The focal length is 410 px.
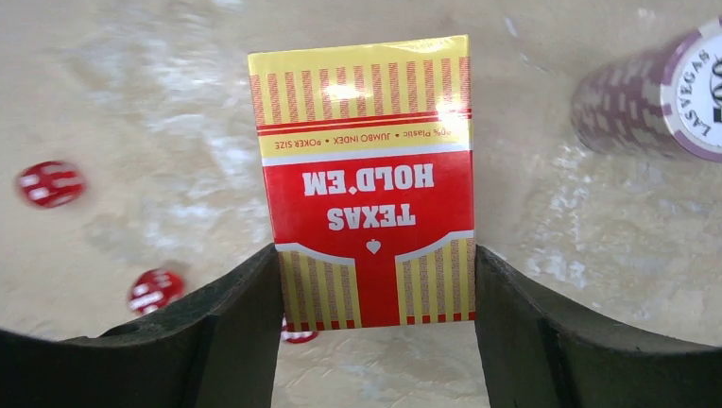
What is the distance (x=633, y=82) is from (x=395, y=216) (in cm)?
8.5

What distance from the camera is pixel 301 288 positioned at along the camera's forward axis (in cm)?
13.5

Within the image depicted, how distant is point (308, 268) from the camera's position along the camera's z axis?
134 millimetres

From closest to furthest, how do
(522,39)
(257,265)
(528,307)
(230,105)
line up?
(528,307), (257,265), (522,39), (230,105)

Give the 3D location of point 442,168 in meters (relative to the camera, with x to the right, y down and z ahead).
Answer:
(0.025, -0.011, 0.124)

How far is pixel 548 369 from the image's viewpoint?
0.076 metres

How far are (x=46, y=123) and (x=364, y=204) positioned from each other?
0.590 feet

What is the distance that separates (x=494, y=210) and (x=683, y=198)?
8.3 centimetres

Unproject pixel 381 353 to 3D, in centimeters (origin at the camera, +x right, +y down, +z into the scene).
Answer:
(1.0, 7.5, 20.4)

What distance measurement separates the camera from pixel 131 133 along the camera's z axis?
20.3 centimetres

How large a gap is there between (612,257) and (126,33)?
0.248 m

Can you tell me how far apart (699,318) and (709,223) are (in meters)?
0.045

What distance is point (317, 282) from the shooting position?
0.441 feet

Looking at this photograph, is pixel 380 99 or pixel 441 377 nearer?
pixel 380 99

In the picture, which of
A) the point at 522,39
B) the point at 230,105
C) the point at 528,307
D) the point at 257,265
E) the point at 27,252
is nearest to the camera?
the point at 528,307

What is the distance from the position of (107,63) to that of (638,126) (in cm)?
22.4

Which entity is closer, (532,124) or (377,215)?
(377,215)

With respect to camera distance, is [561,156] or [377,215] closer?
[377,215]

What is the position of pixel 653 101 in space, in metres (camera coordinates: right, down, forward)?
(0.084, -0.029, 0.112)

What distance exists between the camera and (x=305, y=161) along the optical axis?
0.416 feet

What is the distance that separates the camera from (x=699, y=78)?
0.106 m

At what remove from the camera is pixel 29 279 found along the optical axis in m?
0.225

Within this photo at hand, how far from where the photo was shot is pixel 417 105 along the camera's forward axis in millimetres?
121
